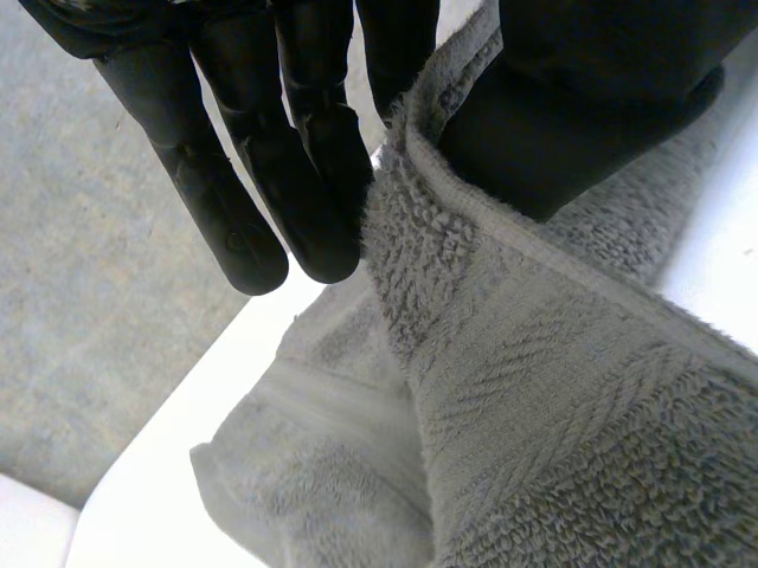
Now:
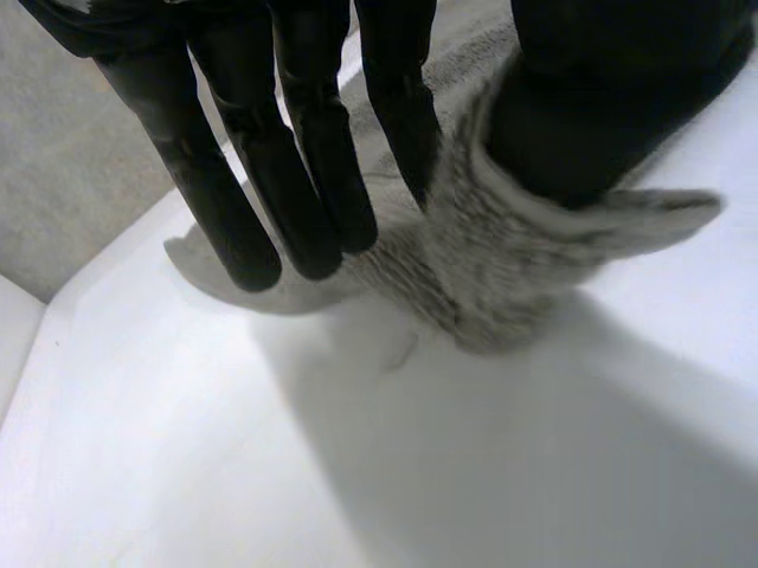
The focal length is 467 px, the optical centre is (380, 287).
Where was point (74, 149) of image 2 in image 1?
[98, 344]
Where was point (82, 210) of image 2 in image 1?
[110, 402]
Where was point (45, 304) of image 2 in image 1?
[78, 511]
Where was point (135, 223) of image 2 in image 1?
[164, 404]
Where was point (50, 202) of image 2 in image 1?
[78, 401]
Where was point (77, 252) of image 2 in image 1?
[108, 446]
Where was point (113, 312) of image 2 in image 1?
[143, 534]
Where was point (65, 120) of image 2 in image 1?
[89, 318]
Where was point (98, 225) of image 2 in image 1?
[127, 414]
